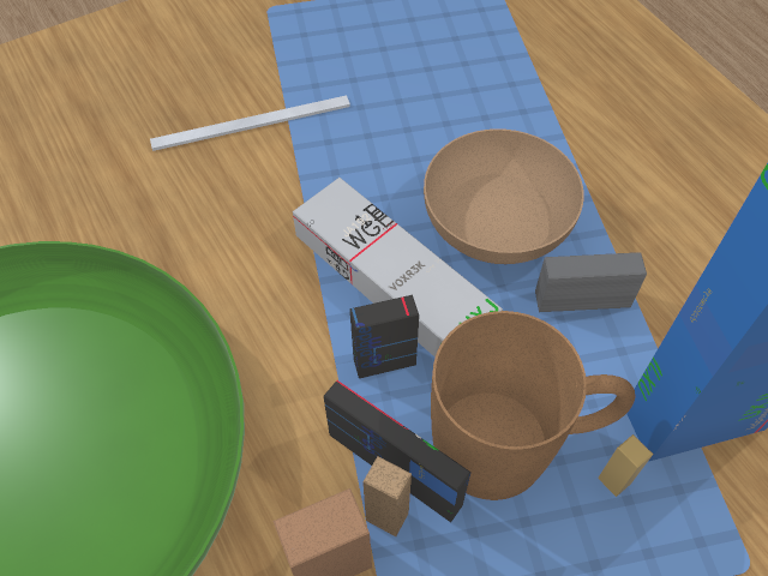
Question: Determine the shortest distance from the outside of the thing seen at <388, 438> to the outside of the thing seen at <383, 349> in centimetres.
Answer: 3 centimeters

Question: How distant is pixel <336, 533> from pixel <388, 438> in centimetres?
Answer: 6 centimeters

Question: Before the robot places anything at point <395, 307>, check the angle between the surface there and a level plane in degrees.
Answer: 0 deg

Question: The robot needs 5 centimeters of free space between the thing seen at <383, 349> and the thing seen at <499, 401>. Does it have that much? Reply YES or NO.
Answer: NO

